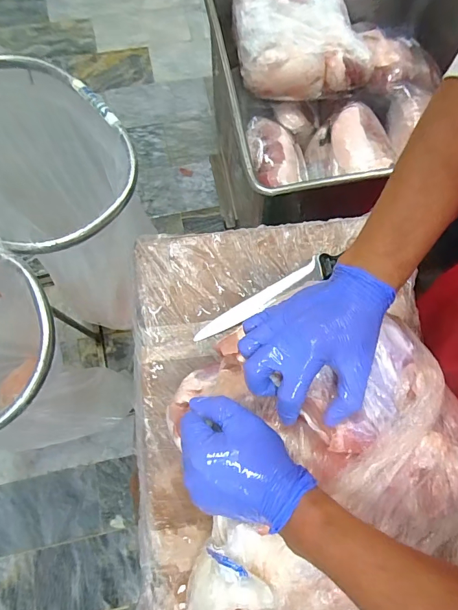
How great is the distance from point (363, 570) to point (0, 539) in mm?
1190

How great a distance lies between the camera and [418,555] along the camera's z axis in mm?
259

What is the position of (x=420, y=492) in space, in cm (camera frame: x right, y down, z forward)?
(17.7, 17.4, 34.7)

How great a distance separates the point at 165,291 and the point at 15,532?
981 millimetres

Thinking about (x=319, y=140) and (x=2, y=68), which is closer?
(x=2, y=68)

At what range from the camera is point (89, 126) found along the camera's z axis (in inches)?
28.12

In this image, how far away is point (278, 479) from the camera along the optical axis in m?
0.308

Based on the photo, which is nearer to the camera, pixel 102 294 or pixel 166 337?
pixel 166 337

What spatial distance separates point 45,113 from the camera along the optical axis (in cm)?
74.2

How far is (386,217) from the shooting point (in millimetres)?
359

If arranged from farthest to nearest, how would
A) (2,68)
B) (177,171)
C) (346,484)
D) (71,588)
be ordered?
(177,171) → (71,588) → (2,68) → (346,484)

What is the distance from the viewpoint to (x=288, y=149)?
90.0 cm

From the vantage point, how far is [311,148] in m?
0.965

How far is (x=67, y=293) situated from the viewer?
917 mm

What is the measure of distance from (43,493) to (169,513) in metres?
0.864

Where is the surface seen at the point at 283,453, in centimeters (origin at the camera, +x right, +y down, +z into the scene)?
(4.6, 12.7, 32.4)

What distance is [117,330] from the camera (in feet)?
4.224

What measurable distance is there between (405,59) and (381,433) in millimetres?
1009

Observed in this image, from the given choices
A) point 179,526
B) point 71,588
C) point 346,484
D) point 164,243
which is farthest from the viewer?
point 71,588

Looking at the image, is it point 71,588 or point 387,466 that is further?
point 71,588

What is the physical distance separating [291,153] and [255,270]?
1.439 ft

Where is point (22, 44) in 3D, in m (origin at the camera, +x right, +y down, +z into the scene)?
(-0.805, -1.014, 1.627)

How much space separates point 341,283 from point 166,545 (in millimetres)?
360
